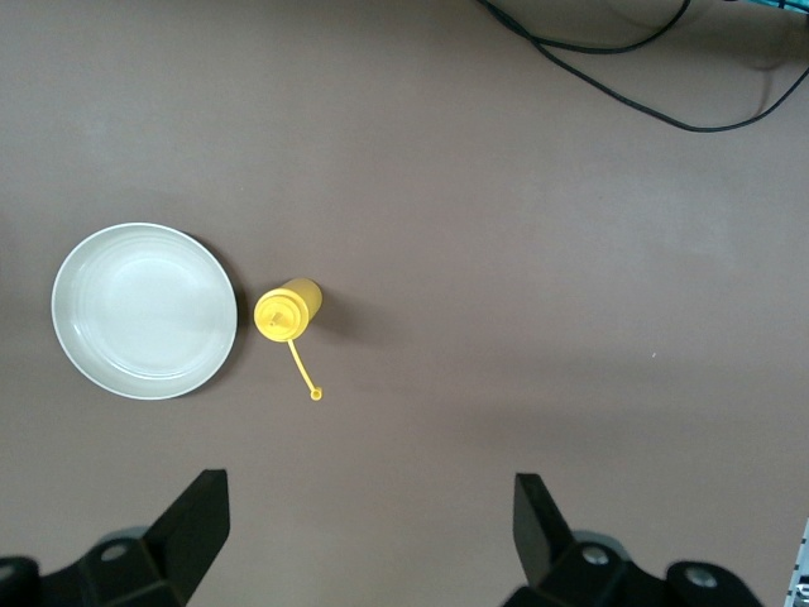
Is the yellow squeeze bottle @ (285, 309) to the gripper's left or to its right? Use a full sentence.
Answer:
Relative to the end effector, the yellow squeeze bottle @ (285, 309) falls on the left.
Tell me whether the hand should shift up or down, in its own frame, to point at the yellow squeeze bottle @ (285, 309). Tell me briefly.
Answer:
The gripper should go up.
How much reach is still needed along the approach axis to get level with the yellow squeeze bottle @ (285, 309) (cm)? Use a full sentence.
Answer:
The along-axis distance from the fingertips to the yellow squeeze bottle @ (285, 309) works out to 26.1 cm.
